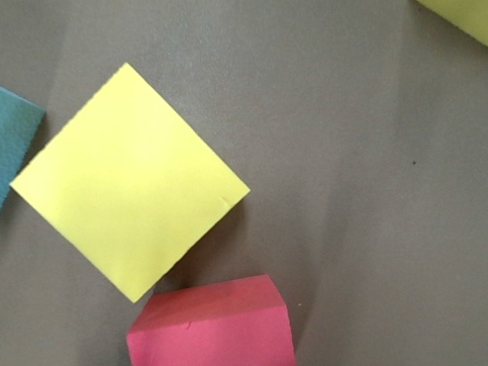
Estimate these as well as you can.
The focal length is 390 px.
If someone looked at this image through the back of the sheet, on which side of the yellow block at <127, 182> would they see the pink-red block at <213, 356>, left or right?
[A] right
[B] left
[B] left
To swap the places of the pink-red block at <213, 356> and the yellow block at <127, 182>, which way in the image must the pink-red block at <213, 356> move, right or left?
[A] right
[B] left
[B] left
